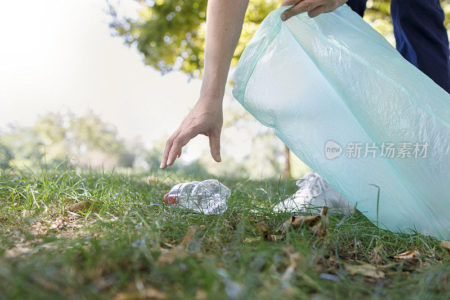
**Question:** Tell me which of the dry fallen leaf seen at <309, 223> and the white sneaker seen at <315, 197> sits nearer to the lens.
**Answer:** That's the dry fallen leaf.

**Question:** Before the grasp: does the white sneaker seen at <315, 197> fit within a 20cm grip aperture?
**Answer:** Yes

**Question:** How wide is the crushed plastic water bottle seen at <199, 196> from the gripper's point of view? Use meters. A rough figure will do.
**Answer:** Something like 0.07m.

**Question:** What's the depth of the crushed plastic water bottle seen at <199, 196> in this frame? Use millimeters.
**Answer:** 993mm from the camera.

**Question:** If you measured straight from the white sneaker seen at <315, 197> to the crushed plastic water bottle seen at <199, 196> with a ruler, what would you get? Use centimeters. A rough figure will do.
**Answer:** Close to 32cm.

